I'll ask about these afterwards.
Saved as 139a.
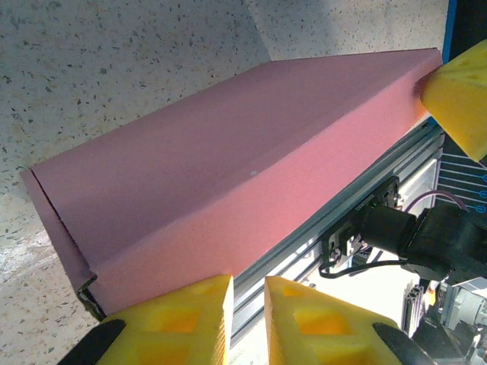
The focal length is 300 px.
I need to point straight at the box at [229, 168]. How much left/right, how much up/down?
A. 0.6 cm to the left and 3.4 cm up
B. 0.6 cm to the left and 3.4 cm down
A
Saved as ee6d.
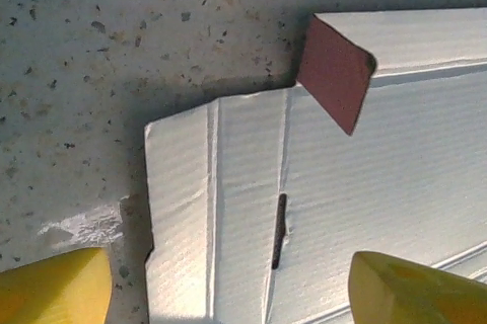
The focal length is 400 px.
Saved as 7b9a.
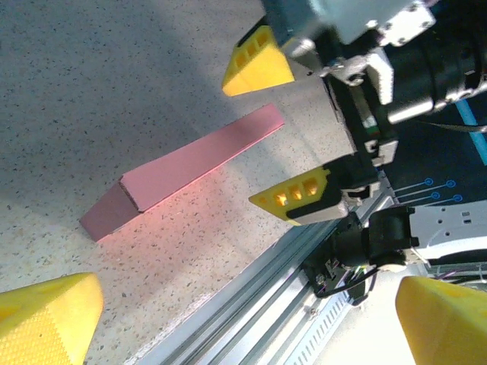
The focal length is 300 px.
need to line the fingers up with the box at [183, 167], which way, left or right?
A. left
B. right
A
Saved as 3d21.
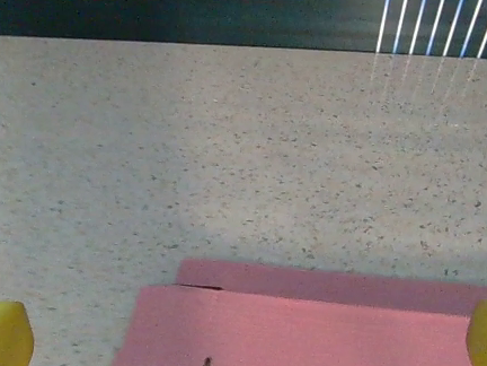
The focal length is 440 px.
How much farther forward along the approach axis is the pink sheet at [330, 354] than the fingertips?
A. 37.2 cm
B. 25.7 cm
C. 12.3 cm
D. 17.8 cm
C
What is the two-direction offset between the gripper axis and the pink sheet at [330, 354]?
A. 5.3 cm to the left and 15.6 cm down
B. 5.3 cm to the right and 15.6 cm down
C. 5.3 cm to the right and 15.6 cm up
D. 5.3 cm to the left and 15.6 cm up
B
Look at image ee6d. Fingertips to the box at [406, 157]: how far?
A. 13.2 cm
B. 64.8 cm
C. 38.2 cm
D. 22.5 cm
A
